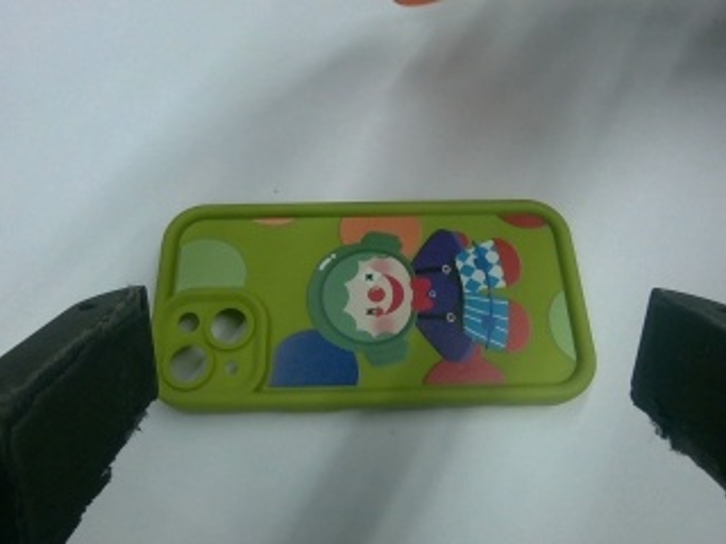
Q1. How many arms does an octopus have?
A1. An octopus has eight arms.

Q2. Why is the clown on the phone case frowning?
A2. It isn't frowning; it's smiling.

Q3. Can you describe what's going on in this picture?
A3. A green phone case with a cartoon clown and colourful round patches lies on a plain white surface. Dark gripper fingers reach in from the left and right edges, one on each side of the case. A small bit of something orange peeks in at the top.

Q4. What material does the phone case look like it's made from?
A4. It looks like it's made of soft silicone or rubbery plastic.

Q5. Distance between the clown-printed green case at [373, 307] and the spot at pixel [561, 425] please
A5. The distance is about 77 millimeters.

